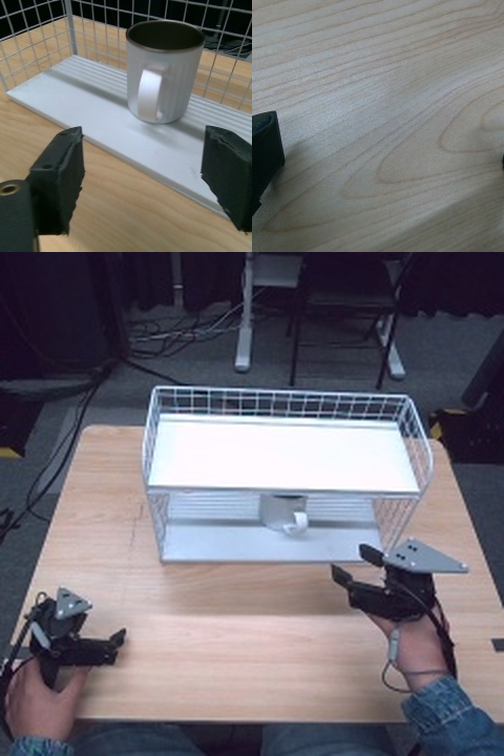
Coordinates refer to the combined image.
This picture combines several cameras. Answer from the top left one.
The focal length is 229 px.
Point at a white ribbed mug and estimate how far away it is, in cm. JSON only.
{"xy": [163, 71], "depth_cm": 22.2}
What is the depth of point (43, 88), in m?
0.355
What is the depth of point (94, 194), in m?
0.239
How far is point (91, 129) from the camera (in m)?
0.290
